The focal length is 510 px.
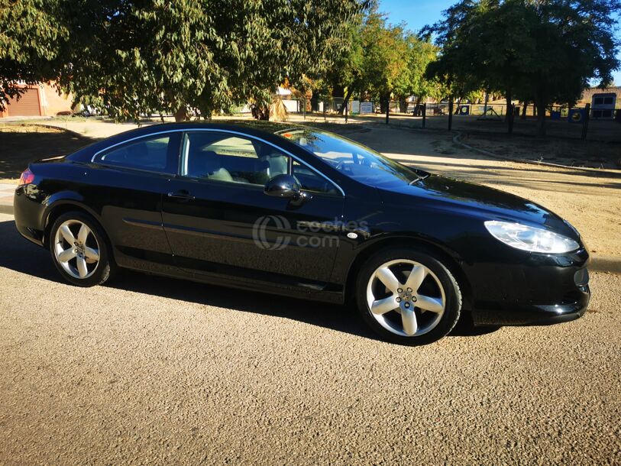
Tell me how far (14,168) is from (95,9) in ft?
16.6

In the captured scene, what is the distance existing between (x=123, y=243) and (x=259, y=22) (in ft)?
24.4

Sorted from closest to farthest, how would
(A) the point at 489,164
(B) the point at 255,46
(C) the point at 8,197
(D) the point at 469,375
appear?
(D) the point at 469,375, (C) the point at 8,197, (B) the point at 255,46, (A) the point at 489,164

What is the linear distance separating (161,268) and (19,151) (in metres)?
14.0

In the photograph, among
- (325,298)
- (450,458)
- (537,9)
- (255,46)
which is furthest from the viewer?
(537,9)

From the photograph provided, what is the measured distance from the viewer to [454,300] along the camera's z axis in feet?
11.8

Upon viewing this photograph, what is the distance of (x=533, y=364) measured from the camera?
353cm

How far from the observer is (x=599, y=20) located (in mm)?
20969

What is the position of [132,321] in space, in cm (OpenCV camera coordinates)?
(-145, 72, 418)

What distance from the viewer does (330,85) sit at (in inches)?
1954

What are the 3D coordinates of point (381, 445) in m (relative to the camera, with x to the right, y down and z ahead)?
(0.37, 1.10, 2.67)

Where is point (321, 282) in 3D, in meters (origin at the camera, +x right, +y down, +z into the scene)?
(0.09, 0.38, 3.96)

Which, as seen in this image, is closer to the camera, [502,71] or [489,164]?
[489,164]

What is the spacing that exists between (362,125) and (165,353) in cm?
2684

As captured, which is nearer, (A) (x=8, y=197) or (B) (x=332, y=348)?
(B) (x=332, y=348)

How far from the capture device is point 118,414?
293cm

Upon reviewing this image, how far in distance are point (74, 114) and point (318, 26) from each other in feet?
108

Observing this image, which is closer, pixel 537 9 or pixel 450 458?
pixel 450 458

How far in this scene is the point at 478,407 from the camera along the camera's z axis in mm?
3016

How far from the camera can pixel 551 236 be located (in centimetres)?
363

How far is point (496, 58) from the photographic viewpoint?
70.2 feet

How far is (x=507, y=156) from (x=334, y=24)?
7688 mm

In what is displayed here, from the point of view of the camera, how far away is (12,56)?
9.36m
